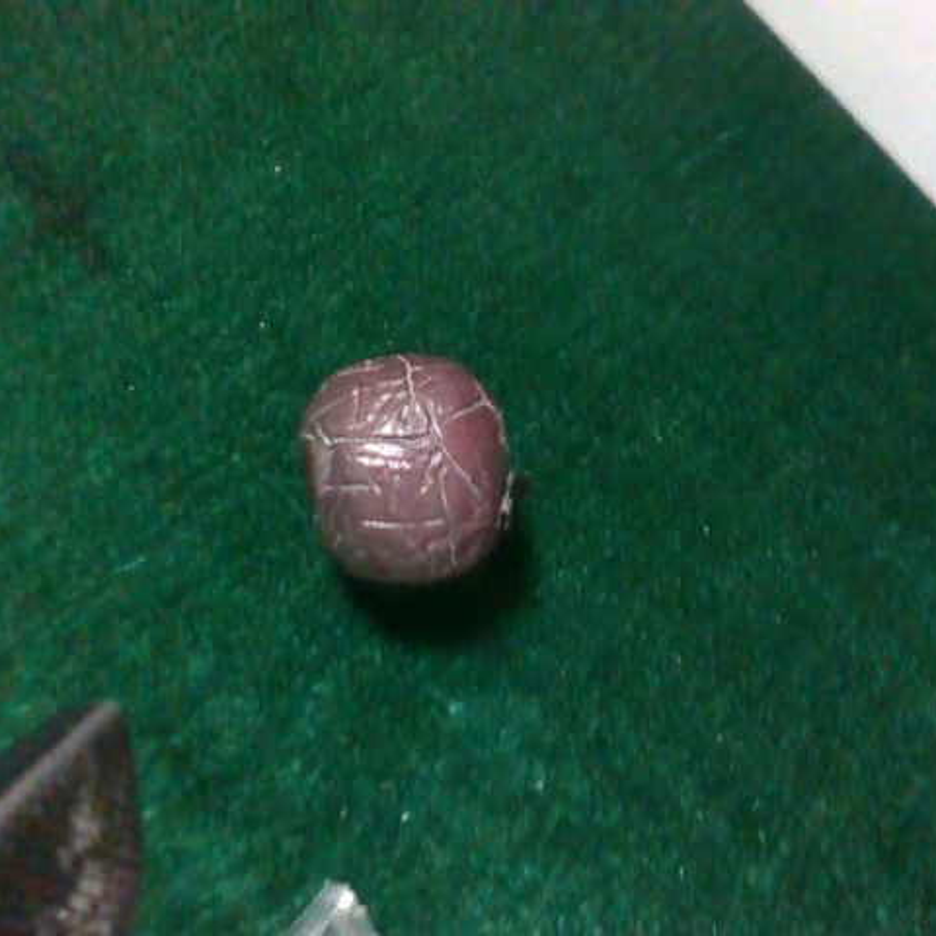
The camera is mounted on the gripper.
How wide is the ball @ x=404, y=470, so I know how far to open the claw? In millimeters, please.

49 mm

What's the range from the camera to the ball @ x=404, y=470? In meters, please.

0.280 m

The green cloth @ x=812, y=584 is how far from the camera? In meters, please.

0.356 m

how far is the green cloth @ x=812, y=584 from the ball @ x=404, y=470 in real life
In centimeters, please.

14.0 cm

